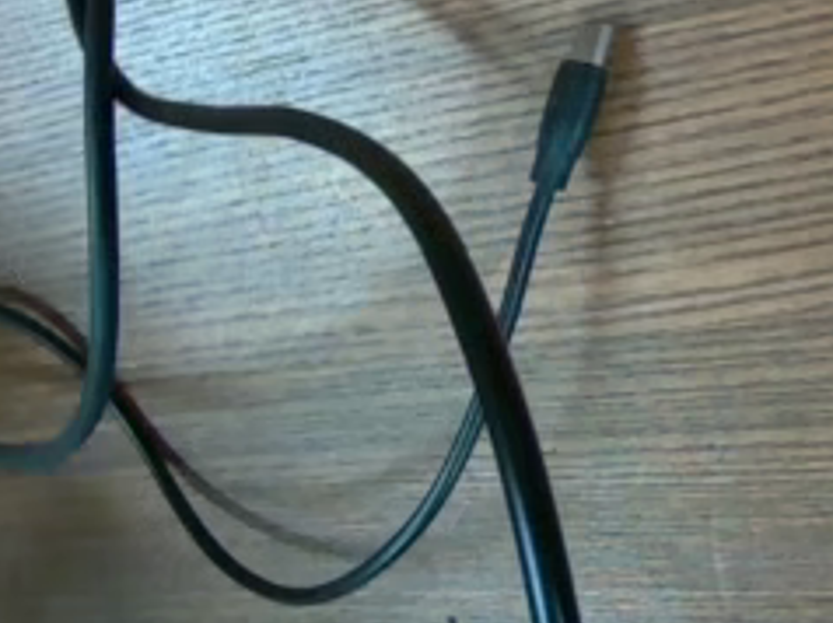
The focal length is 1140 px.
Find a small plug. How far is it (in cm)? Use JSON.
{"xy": [579, 78], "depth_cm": 19.2}
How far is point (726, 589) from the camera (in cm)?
21.0
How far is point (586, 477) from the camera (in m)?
0.213
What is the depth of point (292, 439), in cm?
23.4
